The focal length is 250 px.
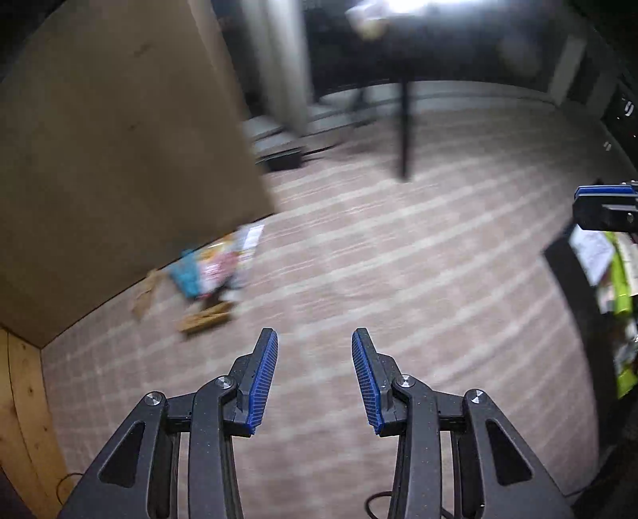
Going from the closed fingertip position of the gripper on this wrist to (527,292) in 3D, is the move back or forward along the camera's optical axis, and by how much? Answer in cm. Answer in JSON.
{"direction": "forward", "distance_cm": 3.1}

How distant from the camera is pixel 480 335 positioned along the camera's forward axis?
0.514 ft

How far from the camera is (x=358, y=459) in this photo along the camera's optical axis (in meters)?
0.134

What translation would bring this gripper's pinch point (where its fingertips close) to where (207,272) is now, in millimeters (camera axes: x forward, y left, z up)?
(71, 98, 31)

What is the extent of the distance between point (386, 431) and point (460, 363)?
128 millimetres

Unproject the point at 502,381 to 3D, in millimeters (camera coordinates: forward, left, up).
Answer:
(140, -149, -92)

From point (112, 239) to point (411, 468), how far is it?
0.967 ft

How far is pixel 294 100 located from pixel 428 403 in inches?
13.39

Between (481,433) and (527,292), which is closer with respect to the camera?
(481,433)

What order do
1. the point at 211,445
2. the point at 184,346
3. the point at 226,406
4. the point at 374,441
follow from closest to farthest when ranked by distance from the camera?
1. the point at 211,445
2. the point at 226,406
3. the point at 374,441
4. the point at 184,346

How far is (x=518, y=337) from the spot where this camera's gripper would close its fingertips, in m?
0.173

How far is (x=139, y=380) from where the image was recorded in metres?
0.165

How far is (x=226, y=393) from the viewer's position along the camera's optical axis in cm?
6.5

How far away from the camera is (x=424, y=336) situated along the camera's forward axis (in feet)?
0.534

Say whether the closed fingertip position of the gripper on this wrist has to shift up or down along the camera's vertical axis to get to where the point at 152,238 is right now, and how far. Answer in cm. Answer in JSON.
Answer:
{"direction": "up", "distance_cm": 6.6}

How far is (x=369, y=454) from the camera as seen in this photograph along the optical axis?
0.443ft

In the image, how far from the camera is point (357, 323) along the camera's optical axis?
0.173m

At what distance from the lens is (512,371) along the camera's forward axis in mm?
141

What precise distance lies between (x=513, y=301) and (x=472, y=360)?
6.7cm

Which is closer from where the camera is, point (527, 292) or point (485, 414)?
point (485, 414)

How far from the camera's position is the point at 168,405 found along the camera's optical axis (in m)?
0.061

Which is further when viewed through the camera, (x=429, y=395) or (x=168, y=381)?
(x=168, y=381)

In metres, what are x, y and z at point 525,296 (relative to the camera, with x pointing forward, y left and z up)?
(0.161, -0.187, -0.026)

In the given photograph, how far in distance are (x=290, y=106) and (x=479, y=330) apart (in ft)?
1.072

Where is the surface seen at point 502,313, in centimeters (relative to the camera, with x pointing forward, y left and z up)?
(15.9, -15.3, -3.8)

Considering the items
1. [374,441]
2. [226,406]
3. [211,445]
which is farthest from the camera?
[374,441]

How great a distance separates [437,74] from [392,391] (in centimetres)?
46.3
